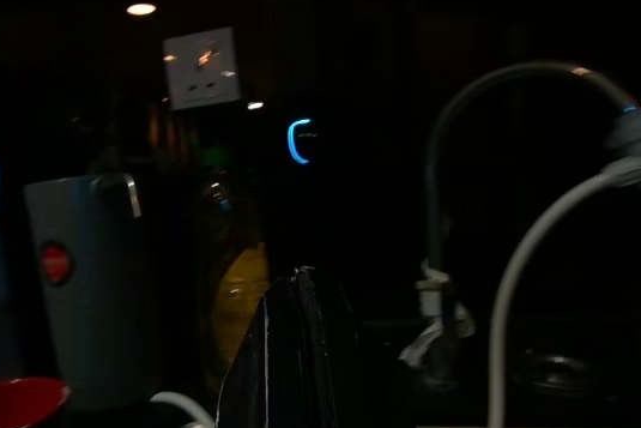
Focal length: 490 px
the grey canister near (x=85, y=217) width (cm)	10.7
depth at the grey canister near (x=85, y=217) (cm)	47.1
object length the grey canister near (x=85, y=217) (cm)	23.4
